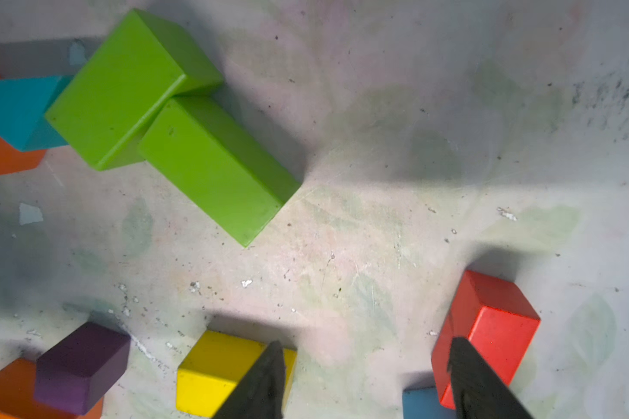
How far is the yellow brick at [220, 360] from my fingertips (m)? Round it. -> 0.11
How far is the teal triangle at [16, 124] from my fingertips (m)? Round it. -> 0.17
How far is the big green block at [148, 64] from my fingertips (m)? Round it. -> 0.13
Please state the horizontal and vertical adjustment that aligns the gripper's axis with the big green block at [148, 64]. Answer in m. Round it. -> left: 0.08, up: 0.07
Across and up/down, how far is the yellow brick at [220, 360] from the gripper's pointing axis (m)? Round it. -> left: 0.08, down: 0.07
